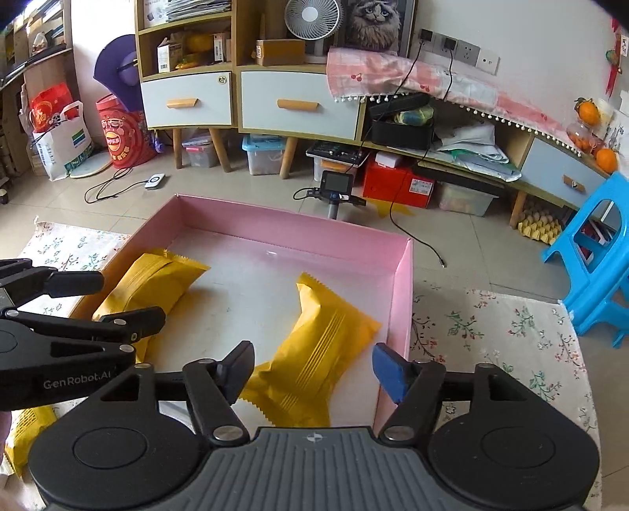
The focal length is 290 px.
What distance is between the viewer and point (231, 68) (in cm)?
68.1

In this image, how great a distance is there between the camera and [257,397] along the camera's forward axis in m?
0.16

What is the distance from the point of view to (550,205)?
0.94m

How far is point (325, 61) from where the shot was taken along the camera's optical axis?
0.71 meters

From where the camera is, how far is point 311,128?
80.3 centimetres

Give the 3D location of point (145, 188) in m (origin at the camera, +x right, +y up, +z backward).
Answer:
(-0.640, 0.337, -0.928)

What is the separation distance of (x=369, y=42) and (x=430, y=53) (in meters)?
0.21

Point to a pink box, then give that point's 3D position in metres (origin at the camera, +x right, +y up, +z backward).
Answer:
[299, 228], at (-0.016, 0.047, -0.276)

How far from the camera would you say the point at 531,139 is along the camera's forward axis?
0.64 meters

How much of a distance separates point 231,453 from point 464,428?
0.166 ft

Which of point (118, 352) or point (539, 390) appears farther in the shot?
point (539, 390)

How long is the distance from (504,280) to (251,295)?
0.80 m

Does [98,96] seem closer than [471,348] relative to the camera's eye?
No

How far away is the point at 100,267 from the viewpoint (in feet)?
0.86

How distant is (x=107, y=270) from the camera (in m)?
0.21

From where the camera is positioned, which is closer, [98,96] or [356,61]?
[356,61]

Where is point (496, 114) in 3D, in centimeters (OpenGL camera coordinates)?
(52.6, 47.8, -63.2)

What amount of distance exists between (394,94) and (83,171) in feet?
4.64
